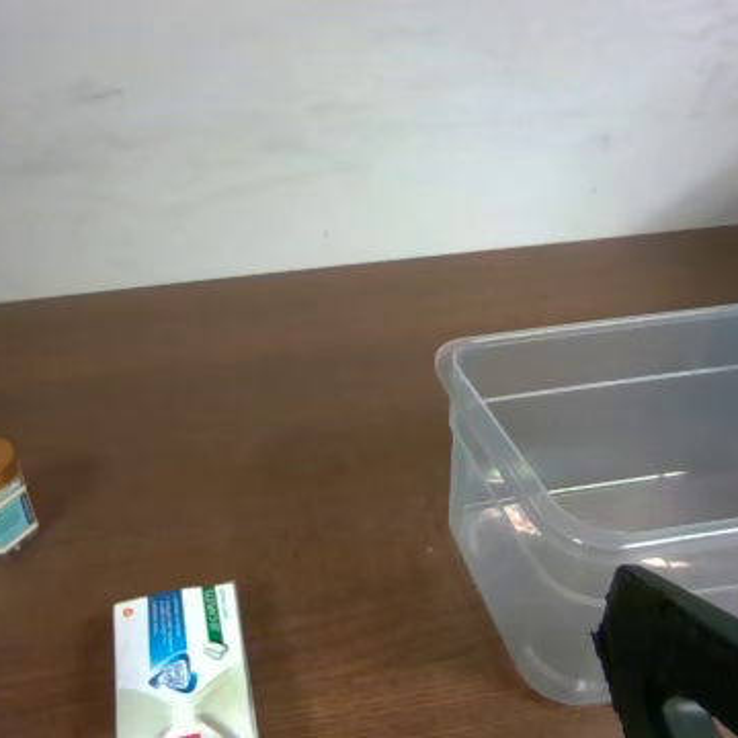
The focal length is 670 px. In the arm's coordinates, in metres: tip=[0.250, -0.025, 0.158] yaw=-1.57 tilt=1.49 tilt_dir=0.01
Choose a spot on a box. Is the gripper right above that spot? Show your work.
Box: at (177, 657)
Spot straight below the gripper: below the image
Gap right in the image ≈ -0.048 m
Gap up in the image ≈ 0.097 m
Image right, in the arm's axes = (cos(yaw), sin(yaw)) = (cos(-1.57), sin(-1.57)) = (0.001, -1.000)
Image up, in the arm's axes = (-sin(yaw), cos(yaw)) = (1.000, 0.001)
Move = gap right × image right + gap up × image up = -0.048 × (0.001, -1.000) + 0.097 × (1.000, 0.001) = (0.097, 0.048) m
Target = tip + move = (0.250, -0.025) + (0.097, 0.048) = (0.347, 0.023) m
Distance to move = √(0.097² + 0.048²) = 0.108 m
Lined up (within 0.02 m)? 0.108 ≥ 0.02, so no
